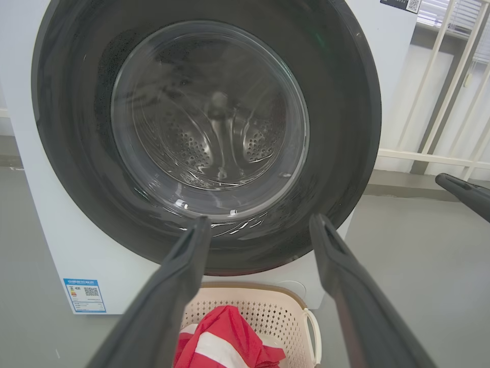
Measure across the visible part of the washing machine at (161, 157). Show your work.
Physical size ~ 54.9 cm
Edge pixels: (21, 157), (375, 157)
Apparent size = 375 - 21 = 354 px
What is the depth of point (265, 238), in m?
0.461
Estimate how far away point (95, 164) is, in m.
0.383
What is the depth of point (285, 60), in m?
0.356
